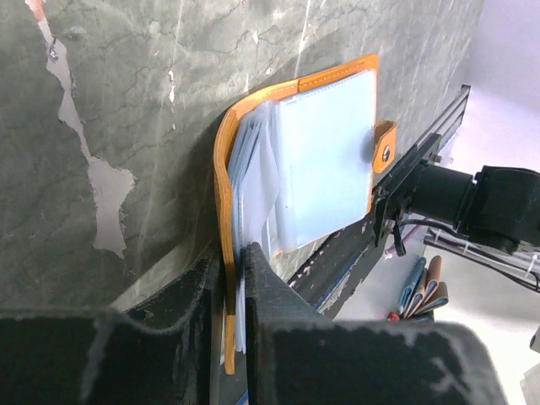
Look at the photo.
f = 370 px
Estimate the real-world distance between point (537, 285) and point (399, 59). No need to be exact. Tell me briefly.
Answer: Looks like 0.61 m.
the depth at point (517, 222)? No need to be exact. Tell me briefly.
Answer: It's 0.36 m away.
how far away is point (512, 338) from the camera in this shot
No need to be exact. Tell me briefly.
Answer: Looks like 0.97 m.
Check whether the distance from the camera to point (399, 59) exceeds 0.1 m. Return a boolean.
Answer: True
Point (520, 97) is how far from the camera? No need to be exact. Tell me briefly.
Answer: The depth is 0.60 m.
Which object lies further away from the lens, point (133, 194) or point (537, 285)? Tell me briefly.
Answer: My answer is point (537, 285).
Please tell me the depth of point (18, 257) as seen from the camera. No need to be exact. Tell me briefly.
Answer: About 0.10 m from the camera.
